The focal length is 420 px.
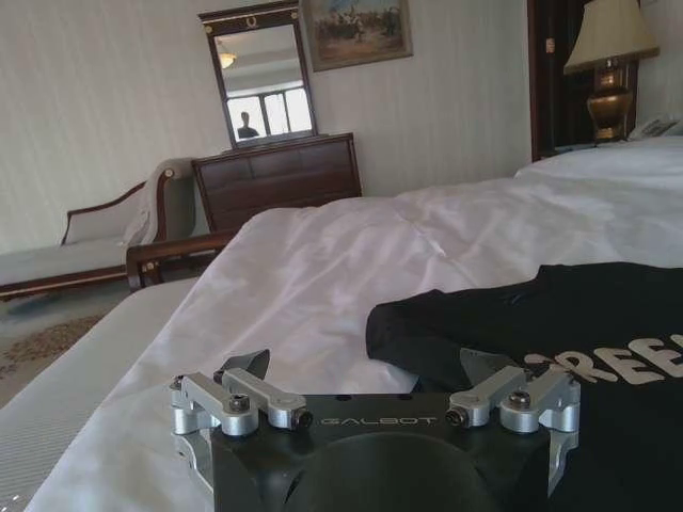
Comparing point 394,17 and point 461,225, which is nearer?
point 461,225

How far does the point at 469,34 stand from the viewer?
3325mm

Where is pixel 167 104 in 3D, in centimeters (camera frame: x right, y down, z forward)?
(-137.7, -122.8, 325.3)

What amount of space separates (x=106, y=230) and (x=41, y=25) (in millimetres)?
1538

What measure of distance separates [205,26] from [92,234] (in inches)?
72.13

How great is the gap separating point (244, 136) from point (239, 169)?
19.73 inches

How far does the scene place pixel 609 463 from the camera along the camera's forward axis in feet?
0.927

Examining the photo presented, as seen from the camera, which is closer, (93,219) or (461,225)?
(461,225)

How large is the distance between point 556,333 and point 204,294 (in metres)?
0.552

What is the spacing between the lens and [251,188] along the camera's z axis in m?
3.015

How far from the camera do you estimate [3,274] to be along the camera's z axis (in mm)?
2768

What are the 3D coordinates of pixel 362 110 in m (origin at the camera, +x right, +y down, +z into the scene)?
(0.151, -1.228, 3.409)

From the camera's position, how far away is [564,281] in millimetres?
567

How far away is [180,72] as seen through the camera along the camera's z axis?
3202 millimetres

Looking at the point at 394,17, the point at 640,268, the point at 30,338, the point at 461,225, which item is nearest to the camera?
the point at 640,268

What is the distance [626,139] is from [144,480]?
99.01 inches

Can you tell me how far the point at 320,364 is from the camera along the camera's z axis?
1.516 feet

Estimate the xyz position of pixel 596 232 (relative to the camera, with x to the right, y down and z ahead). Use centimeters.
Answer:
(45.1, -5.3, 74.6)

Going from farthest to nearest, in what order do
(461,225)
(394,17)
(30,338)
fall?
(394,17) > (30,338) > (461,225)

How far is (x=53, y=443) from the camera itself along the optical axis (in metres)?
0.718

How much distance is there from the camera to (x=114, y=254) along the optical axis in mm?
2800

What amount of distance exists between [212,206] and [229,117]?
0.774 m

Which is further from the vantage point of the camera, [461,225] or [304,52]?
[304,52]
